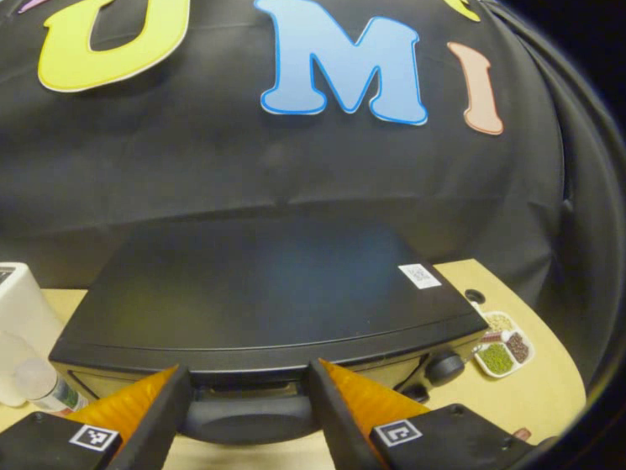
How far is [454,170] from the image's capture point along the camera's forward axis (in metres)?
0.554

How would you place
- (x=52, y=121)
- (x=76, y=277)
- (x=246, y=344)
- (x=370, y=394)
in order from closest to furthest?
(x=370, y=394) < (x=246, y=344) < (x=52, y=121) < (x=76, y=277)

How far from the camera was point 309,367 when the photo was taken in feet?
0.447

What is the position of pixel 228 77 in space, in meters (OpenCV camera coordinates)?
(-0.116, -0.295, 0.355)

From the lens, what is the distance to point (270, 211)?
1.546 feet

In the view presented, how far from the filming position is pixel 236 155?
0.414 meters

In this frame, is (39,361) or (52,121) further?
(52,121)

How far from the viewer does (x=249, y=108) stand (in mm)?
389

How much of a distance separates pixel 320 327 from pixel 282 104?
0.393 m

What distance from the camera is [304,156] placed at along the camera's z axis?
1.476 feet

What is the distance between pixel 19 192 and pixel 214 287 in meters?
0.494

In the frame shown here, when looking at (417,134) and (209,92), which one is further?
(417,134)

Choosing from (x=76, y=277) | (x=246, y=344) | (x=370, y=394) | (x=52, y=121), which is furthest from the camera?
(x=76, y=277)

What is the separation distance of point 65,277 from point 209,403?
537 millimetres

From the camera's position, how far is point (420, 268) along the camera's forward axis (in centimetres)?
25.5

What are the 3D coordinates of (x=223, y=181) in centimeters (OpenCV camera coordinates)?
(-14.5, -10.4, 42.4)

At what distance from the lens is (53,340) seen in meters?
0.249

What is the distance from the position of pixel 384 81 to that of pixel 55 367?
641 millimetres

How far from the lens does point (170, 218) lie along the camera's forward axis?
0.416m

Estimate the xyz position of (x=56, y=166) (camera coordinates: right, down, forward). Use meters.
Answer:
(-0.432, -0.151, 0.295)

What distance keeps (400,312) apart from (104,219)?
47.9 cm

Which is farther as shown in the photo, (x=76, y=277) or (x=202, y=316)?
(x=76, y=277)

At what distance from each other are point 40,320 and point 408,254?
20.96 inches
